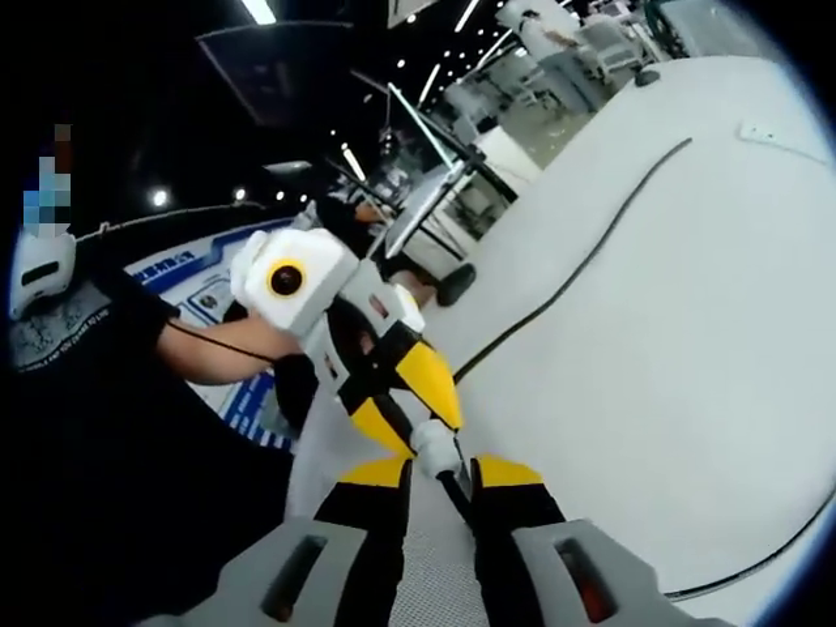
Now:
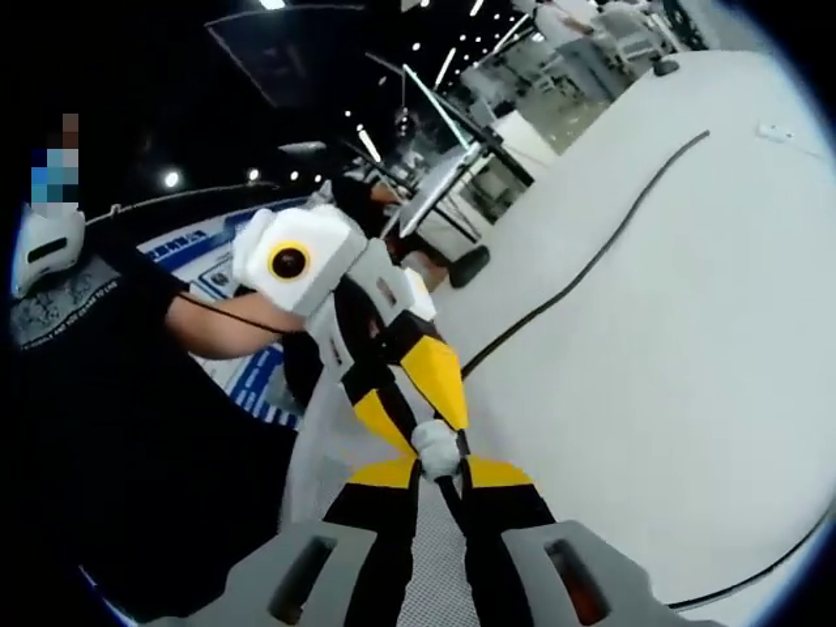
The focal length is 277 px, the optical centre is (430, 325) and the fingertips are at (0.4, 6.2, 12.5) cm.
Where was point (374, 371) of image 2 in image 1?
[370, 380]
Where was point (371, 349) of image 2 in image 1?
[366, 361]
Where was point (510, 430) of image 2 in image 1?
[500, 434]
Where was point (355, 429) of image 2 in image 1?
[350, 448]
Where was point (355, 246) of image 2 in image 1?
[348, 264]
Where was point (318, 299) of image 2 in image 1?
[312, 317]
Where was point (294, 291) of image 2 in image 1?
[291, 309]
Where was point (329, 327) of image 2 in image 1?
[324, 344]
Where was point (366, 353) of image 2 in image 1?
[361, 365]
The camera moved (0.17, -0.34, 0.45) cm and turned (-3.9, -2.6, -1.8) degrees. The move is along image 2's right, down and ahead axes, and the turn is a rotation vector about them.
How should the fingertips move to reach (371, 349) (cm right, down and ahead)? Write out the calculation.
Match in image 1: (366, 361)
Lens distortion: small
Corrected for the turn = (366, 361) rotated by (3.9, 2.6, 1.8) degrees = (379, 340)
Parallax in y = 340 - 349 = -9 px, too small to triangulate
Depth ≈ 17.2 cm
Right of the camera = (x - centre x) × depth / focal length = (371 - 430) × 17.2 / 277 = -3.7 cm
Down from the camera = (y - centre y) × depth / focal length = (349 - 325) × 17.2 / 277 = 1.5 cm
Offset = (right, down, depth) - fingertips = (-3.7, 1.5, 17.2) - (0.4, 6.2, 12.5) = (-4.1, -4.7, 4.7) cm
Between the fingers? no
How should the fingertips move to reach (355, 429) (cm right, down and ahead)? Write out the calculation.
Match in image 1: (350, 448)
Lens distortion: small
Corrected for the turn = (350, 448) rotated by (3.9, 2.6, 1.8) degrees = (362, 422)
Parallax in x = 362 - 355 = 7 px, too small to triangulate
Depth ≈ 29.5 cm
Right of the camera ≈ -8.6 cm
Down from the camera ≈ 11.9 cm
Offset = (right, down, depth) - fingertips = (-8.6, 11.9, 29.5) - (0.4, 6.2, 12.5) = (-9.0, 5.7, 17.0) cm
Between the fingers? no
